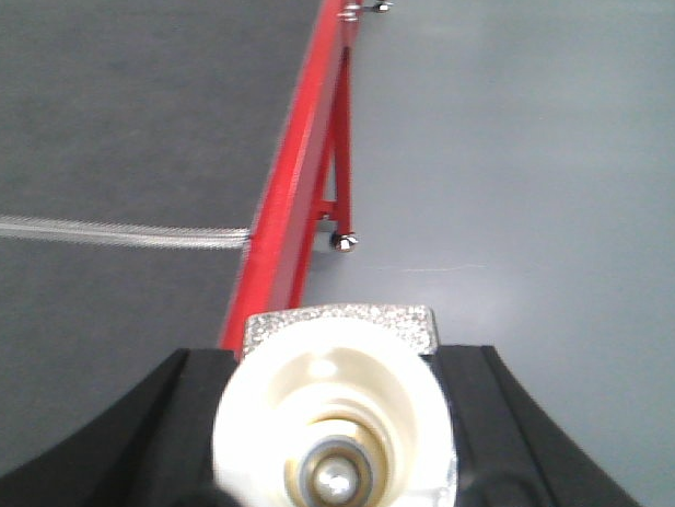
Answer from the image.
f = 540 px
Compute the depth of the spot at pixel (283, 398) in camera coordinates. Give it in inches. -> 4.1 inches
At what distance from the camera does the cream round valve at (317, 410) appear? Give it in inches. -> 4.2 inches
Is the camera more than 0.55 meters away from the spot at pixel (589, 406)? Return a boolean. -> True
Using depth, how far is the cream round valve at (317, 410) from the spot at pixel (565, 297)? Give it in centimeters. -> 152.7 centimeters
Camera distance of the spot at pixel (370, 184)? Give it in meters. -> 1.822 meters
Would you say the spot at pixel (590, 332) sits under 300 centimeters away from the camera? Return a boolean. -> True
